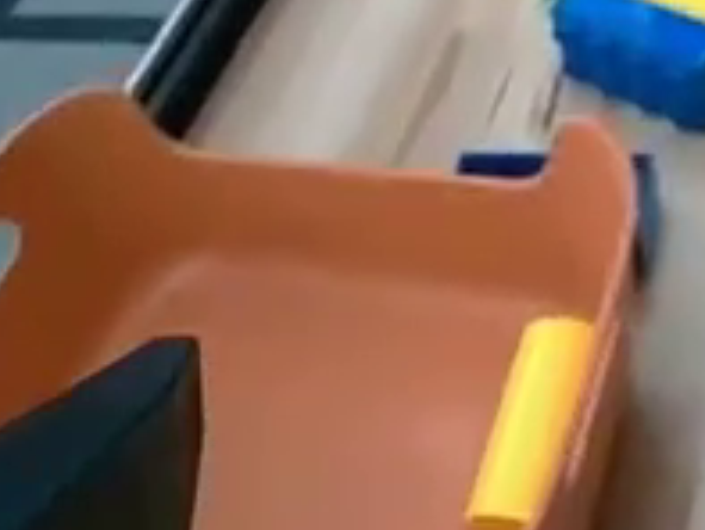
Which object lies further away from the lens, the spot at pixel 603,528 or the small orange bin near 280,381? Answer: the small orange bin near 280,381
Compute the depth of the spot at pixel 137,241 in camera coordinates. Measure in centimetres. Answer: around 40.3 centimetres
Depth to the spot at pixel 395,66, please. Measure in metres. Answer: around 0.457 metres
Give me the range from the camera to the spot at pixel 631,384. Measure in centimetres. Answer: around 33.8 centimetres
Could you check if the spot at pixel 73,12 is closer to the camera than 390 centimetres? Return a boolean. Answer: true
